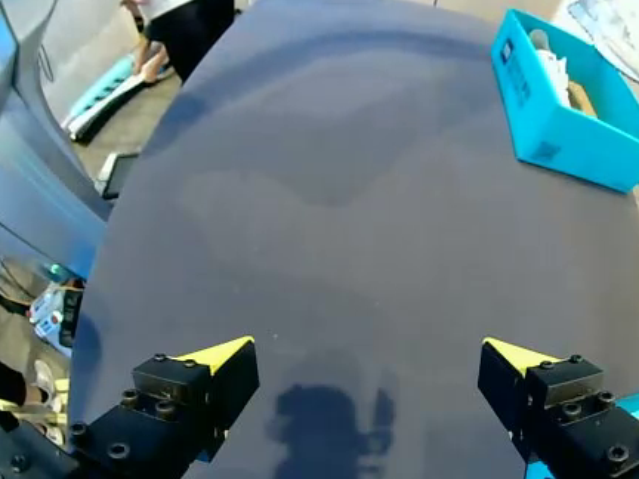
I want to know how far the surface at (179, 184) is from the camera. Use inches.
Around 17.3 in.
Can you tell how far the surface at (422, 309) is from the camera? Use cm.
It's roughly 35.1 cm from the lens.
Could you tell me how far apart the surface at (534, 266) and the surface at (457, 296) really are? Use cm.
Looks like 13.4 cm.
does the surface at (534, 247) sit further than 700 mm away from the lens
nope
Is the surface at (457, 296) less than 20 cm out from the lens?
nope
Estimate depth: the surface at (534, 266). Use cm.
The depth is 36.1 cm.
